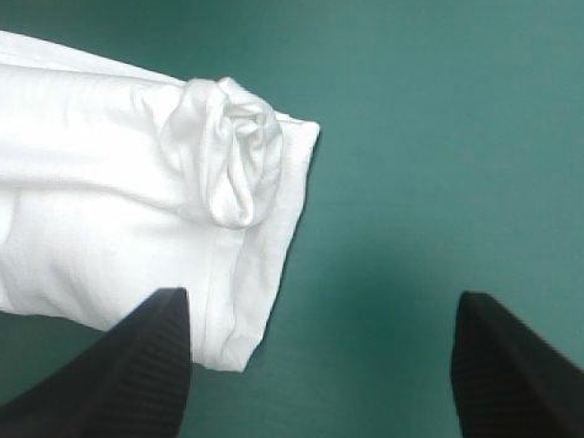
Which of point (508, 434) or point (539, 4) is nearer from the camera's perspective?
point (508, 434)

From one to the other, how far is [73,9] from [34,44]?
26mm

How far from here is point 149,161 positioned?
295 millimetres

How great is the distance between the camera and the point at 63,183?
0.963ft

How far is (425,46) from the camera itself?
0.930 feet

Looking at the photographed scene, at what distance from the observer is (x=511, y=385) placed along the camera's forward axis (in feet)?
0.304

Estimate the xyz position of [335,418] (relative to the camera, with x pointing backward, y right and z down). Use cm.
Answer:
(-27.6, 1.9, 8.8)

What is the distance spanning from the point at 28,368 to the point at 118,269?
70mm

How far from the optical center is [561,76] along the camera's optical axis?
0.274 metres

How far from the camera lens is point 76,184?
0.295 metres

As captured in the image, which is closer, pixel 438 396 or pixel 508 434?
pixel 508 434

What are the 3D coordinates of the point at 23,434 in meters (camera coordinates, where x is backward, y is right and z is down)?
(-0.074, -0.031, 0.025)

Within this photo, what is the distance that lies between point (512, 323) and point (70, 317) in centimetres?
23.2

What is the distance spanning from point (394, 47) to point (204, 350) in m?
0.168

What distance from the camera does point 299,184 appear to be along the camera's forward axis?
0.284 metres

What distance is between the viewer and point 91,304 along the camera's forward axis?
27.5 centimetres

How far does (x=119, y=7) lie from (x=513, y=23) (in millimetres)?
194

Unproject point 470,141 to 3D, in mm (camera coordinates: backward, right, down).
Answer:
(-277, 83, -36)

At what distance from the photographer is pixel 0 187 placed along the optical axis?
297 mm

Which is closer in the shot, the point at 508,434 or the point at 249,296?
the point at 508,434

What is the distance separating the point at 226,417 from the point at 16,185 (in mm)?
146
